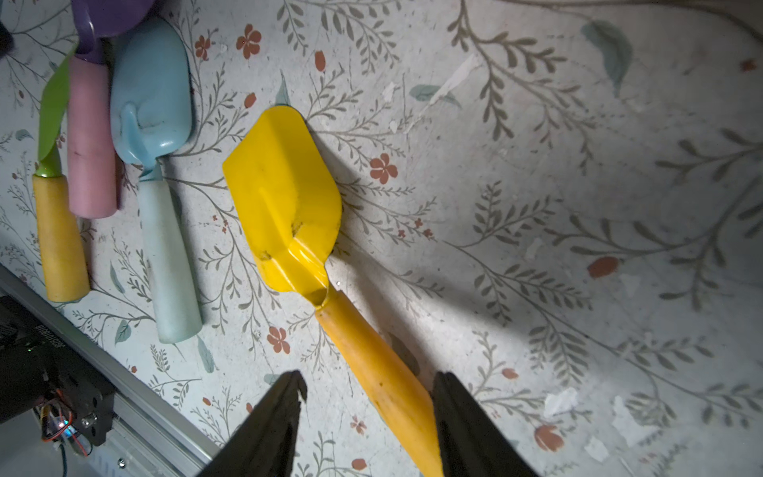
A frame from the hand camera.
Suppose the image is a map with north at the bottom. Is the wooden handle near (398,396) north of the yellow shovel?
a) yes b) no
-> a) yes
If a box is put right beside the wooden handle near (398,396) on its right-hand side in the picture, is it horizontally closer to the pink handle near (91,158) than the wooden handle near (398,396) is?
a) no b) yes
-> a) no
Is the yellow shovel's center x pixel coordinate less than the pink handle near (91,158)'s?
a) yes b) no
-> b) no
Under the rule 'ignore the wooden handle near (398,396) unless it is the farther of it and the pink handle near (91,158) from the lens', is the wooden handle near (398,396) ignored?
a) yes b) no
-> a) yes
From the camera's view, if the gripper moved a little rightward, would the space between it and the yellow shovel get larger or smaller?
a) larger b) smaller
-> a) larger
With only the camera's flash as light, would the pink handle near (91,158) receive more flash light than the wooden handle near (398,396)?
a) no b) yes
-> a) no
